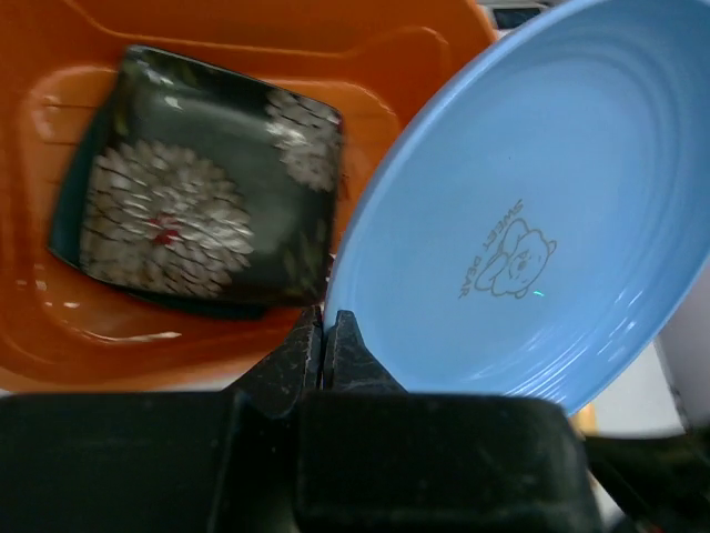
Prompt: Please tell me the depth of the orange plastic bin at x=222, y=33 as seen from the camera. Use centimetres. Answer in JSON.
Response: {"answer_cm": 35.7}

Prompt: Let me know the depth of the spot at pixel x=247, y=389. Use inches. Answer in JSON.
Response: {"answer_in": 3.2}

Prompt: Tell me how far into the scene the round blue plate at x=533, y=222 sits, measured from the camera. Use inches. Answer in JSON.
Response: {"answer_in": 6.9}

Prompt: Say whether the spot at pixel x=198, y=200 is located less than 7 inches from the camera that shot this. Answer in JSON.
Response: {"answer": false}

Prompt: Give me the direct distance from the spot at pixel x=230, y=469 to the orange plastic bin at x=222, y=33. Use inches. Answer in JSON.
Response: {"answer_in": 15.4}

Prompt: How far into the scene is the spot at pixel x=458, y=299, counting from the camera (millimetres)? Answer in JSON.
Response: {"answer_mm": 178}

